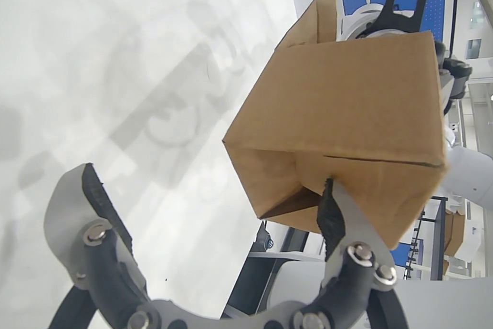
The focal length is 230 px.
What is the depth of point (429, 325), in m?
0.319
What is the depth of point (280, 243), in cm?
200.6
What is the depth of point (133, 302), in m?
0.063
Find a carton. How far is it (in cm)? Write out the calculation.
Location: (351, 105)
Edges: (251, 90), (445, 162)
Size in pixels = √((445 − 251)² + (162 − 90)²) = 207 px
Actual size ≈ 9.7 cm
Depth = focal length × actual size ÷ size in pixels = 230 × 9.7 ÷ 207 = 10.8 cm
